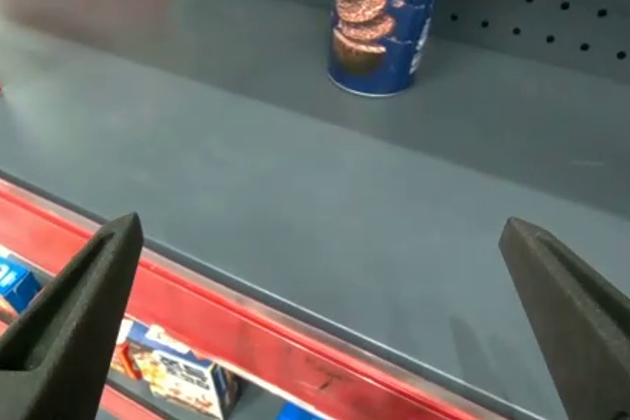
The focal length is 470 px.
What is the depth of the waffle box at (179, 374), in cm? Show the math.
Physical size ≈ 14.7 cm
Edges: (129, 342), (231, 408)
Size in the image = sqrt((231 - 129)^2 + (408 - 342)^2) = 121 px
Depth = focal length * physical size / size in the image = 470 * 14.7 / 121 = 57.1 cm
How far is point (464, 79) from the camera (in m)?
0.393
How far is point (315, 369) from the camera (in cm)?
25.5
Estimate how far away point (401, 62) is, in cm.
35.4
